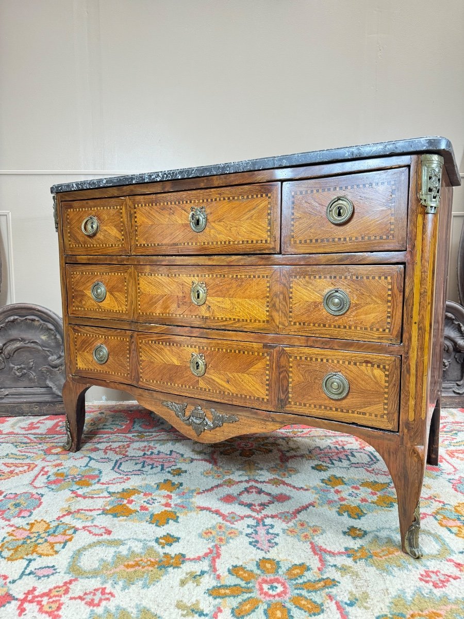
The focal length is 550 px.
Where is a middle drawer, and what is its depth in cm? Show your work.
Location: (247, 299)
Edge pixels: (68, 289), (400, 304)
Size in the image = √((400 − 68)² + (304 − 289)²) = 332 px
Physical size ≈ 91.0 cm
Distance = focal length × physical size / size in the image = 550 × 91.0 / 332 = 150.8 cm
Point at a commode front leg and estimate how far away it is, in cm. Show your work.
Location: (407, 492)
Edge pixels: (403, 445), (414, 557)
Size in the image = √((414 − 403)² + (557 − 445)²) = 113 px
Physical size ≈ 28.1 cm
Distance = focal length × physical size / size in the image = 550 × 28.1 / 113 = 136.8 cm
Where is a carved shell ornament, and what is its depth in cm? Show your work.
Location: (200, 417)
Edge pixels: (161, 403), (237, 421)
Size in the image = √((237 − 161)² + (421 − 403)²) = 78 px
Physical size ≈ 23.2 cm
Distance = focal length × physical size / size in the image = 550 × 23.2 / 78 = 163.6 cm
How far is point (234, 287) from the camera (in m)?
1.523
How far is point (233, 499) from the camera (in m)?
1.603
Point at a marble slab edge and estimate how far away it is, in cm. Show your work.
Location: (282, 161)
Edge pixels: (50, 189), (452, 148)
Size in the image = √((452 − 50)² + (189 − 148)²) = 404 px
Physical size ≈ 103.2 cm
Distance = focal length × physical size / size in the image = 550 × 103.2 / 404 = 140.5 cm
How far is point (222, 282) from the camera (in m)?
1.540
